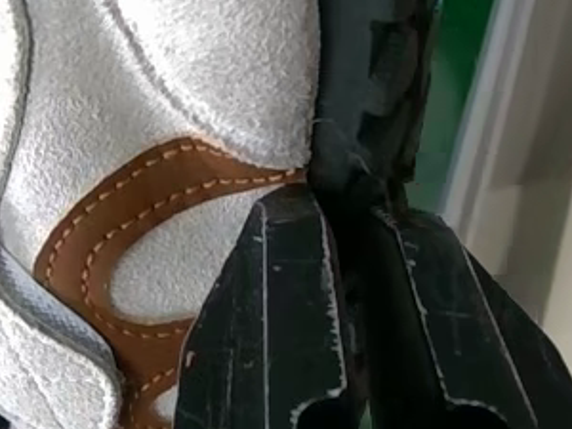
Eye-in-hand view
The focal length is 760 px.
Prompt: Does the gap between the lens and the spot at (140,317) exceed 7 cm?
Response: Yep.

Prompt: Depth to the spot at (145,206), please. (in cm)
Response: About 10.1 cm.

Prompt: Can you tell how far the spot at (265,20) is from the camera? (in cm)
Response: About 8.4 cm.

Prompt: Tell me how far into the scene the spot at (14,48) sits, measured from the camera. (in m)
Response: About 0.092 m.

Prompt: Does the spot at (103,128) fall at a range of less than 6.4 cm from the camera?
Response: Nope.

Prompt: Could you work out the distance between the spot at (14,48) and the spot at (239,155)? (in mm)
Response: About 31 mm.

